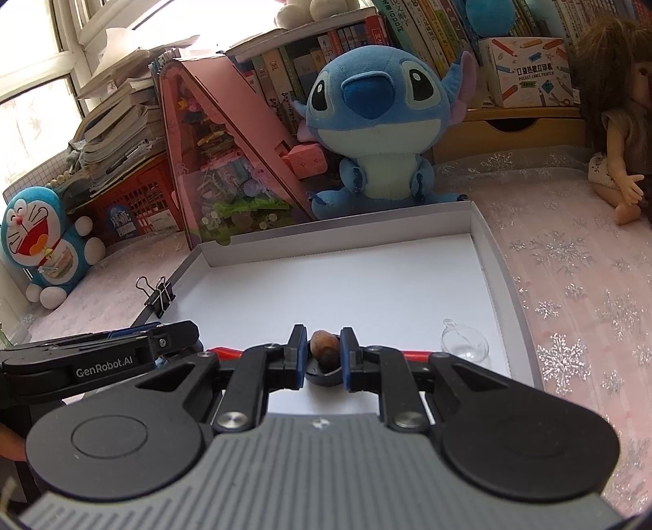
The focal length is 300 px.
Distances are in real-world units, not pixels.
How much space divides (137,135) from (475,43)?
518 millimetres

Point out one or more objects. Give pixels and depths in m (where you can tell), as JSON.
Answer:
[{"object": "brown nut-like bead", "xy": [323, 347], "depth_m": 0.162}, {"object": "clear plastic half-dome", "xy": [465, 345]}, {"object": "red pen", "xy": [222, 352]}]

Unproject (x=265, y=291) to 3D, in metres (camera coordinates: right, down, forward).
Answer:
(-0.052, 0.030, 0.277)

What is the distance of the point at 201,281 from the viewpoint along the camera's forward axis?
32.5cm

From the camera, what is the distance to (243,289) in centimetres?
28.9

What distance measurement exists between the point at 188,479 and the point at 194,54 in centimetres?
52.2

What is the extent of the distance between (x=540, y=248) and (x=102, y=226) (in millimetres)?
724

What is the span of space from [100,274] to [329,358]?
515 mm

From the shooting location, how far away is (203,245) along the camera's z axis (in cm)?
33.5

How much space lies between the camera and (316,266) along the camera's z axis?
0.938ft

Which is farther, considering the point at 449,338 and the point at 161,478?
the point at 449,338

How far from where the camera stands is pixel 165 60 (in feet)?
1.08

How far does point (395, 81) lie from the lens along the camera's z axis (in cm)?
22.7

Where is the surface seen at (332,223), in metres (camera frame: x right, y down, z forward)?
(0.010, -0.034, 0.285)

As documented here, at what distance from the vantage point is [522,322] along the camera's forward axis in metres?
0.14

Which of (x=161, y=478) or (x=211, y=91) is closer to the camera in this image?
(x=161, y=478)

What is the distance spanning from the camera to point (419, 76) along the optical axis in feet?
0.76

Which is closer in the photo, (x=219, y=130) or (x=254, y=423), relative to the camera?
(x=254, y=423)
